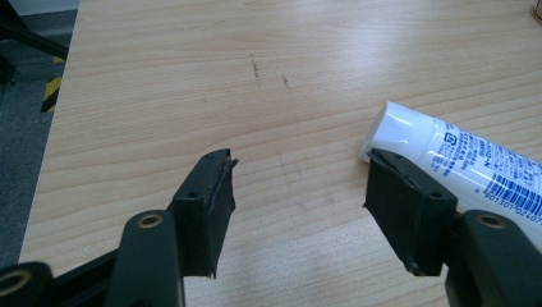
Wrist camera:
Query: What's the as-the-crow-flies distance from the tube at pixel (x=460, y=159) to point (x=12, y=122)? Measure in mm. Roughly is fine.
Result: roughly 1591 millimeters
Query: From the camera, how far is the tube at pixel (x=460, y=159)? Measure in mm. Roughly is fine.
Result: roughly 136 millimeters
Query: Say which is nearer to the lens: point (x=198, y=241) or point (x=12, y=122).
Result: point (x=198, y=241)
Query: How far do you reckon point (x=253, y=168) is from point (x=410, y=94)? Measure in mm. Roughly is fine.
Result: roughly 135 millimeters
Query: Identify whichever of point (x=155, y=198) and point (x=76, y=65) lies farther from the camera.
Result: point (x=76, y=65)
Query: Estimate how far from the lens point (x=253, y=168) is. Measure in mm. Roughly is fine.
Result: roughly 174 millimeters
